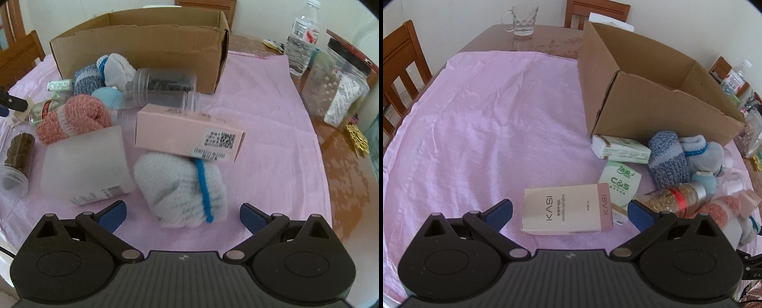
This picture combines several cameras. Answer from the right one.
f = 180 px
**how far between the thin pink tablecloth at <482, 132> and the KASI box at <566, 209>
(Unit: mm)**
153 millimetres

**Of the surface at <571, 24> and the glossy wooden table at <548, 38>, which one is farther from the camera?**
the surface at <571, 24>

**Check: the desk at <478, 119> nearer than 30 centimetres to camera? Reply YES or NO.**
YES

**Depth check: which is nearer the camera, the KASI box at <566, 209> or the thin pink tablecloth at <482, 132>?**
the KASI box

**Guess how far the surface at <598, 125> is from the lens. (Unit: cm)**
21.1 centimetres

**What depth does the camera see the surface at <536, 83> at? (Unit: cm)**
28.1 centimetres

